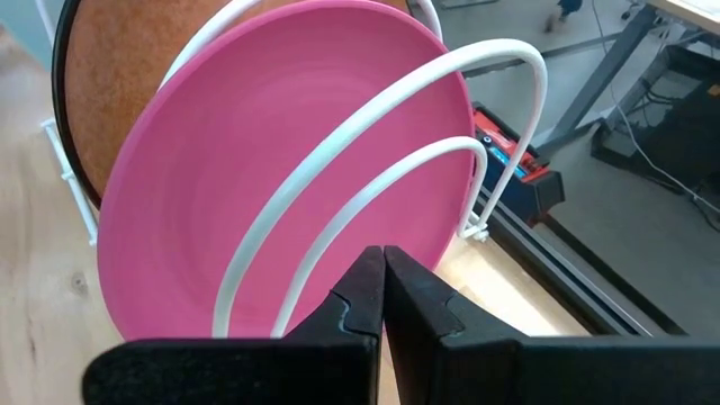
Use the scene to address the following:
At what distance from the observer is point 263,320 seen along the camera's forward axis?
0.191 metres

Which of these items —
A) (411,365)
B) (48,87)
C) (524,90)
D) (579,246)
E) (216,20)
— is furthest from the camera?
(524,90)

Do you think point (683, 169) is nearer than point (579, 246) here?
No

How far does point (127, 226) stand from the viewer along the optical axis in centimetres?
12.0

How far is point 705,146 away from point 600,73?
566 millimetres

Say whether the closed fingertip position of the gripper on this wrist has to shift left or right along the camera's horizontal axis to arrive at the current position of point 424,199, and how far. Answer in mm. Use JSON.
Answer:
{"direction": "right", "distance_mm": 30}

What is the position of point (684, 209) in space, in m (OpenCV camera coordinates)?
(1.528, 0.045, 1.696)

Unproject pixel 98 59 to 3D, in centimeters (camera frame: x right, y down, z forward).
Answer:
(-10.4, -5.7, 14.6)

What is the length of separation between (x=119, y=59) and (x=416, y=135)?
0.138 meters

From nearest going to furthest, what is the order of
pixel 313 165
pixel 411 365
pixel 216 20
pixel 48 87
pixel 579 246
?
1. pixel 411 365
2. pixel 313 165
3. pixel 216 20
4. pixel 48 87
5. pixel 579 246

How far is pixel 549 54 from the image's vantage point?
258.4 centimetres

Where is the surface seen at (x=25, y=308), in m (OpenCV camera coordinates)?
(-0.197, 0.064, 0.215)

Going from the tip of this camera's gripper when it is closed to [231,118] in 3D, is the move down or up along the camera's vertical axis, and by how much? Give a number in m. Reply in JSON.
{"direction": "up", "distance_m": 0.049}

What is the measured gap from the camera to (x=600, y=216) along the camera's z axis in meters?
1.581

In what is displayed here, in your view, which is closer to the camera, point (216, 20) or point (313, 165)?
point (313, 165)

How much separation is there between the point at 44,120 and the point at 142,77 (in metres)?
0.242

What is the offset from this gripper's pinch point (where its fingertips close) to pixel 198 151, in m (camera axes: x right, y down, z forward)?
(-0.069, -0.036, 0.025)

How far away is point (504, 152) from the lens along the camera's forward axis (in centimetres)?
112.5

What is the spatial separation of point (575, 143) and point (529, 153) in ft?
3.281

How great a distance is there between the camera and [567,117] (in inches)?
70.77

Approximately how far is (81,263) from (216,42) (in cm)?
20.6

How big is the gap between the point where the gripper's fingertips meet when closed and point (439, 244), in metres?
0.138

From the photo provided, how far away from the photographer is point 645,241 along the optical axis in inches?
60.03

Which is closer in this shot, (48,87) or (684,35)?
(48,87)

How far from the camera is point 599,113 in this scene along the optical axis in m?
1.924

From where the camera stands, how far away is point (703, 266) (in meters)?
1.479

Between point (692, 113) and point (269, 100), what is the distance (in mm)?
2072
